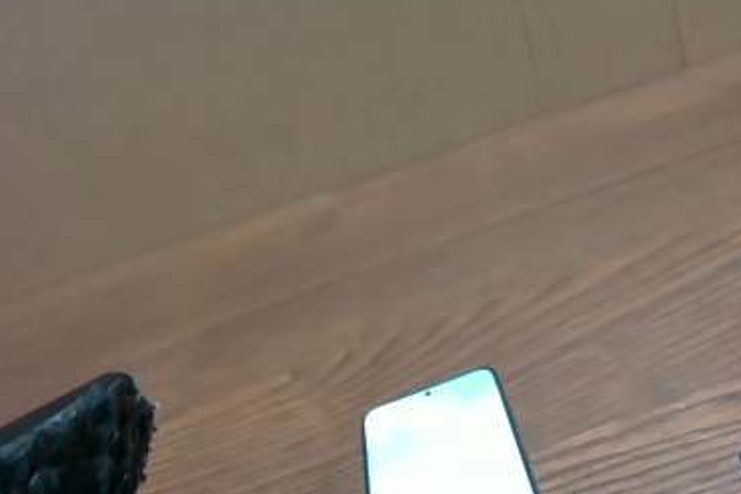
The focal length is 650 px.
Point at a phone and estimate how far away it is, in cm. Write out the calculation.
Position in the image: (449, 471)
Endpoints: (367, 462), (523, 453)
Size in pixels = sqrt((523 - 367)**2 + (462 - 453)**2) = 156 px
True size ~ 7.8 cm
Depth = focal length * true size / size in pixels = 650 * 7.8 / 156 = 32.5 cm
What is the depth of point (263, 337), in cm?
45.1
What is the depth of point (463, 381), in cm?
34.5
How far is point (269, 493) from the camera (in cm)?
32.7
